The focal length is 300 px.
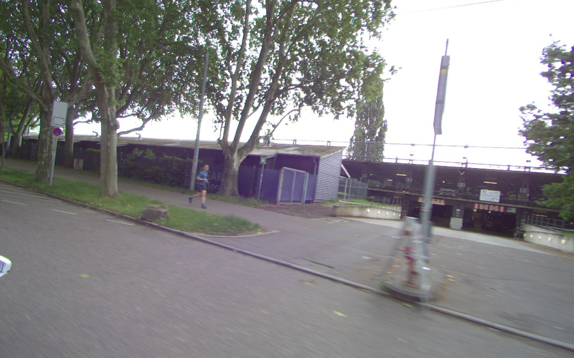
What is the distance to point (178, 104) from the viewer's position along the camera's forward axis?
3309 centimetres

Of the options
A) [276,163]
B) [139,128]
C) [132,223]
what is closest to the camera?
[132,223]

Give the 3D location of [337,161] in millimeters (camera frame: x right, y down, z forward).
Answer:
(4045, -2006, 24503)

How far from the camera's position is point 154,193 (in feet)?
56.0

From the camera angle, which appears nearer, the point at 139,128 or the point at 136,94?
the point at 136,94

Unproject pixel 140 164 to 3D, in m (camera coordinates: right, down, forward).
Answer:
(-12.56, -1.85, 24.98)

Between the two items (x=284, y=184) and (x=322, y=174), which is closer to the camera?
(x=284, y=184)

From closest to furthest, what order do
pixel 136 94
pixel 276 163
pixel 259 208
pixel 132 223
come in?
pixel 132 223, pixel 259 208, pixel 276 163, pixel 136 94

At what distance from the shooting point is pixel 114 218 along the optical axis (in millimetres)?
8869

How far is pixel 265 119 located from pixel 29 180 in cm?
1400

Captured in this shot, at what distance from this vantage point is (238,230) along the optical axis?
912 centimetres

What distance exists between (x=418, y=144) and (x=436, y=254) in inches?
996

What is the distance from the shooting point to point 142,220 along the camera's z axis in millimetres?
8845

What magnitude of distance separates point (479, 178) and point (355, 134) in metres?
34.7

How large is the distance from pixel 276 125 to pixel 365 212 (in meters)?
9.24

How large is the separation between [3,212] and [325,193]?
1882cm

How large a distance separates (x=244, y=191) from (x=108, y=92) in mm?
9254

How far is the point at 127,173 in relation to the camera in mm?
25182

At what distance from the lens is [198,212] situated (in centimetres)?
1110

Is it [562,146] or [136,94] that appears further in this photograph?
[136,94]

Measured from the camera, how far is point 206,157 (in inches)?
1097

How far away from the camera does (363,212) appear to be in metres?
20.1

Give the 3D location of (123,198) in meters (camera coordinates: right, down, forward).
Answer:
(-6.68, 0.44, 12.00)
